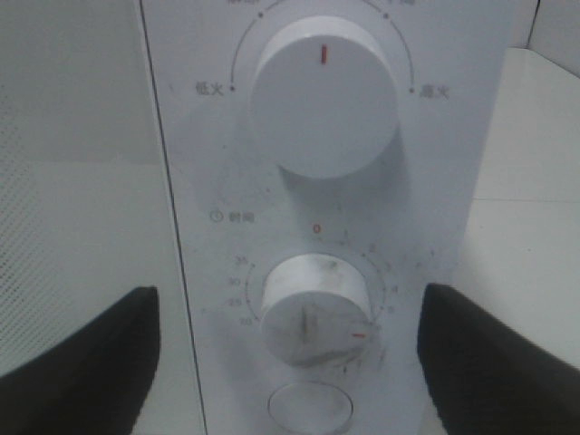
Input: If a banner gradually covered the image from the top down, which of the power knob or the round button @ <308, 408> would be hidden first?
Output: the power knob
Input: Advising a photographer using on-camera flash on two matching objects: which risks being underexposed, the round button @ <308, 408> or the power knob?
Output: the round button
Input: To get the power knob sharp after focusing on the round button @ <308, 408>, would the focus have to move closer in?
Output: yes
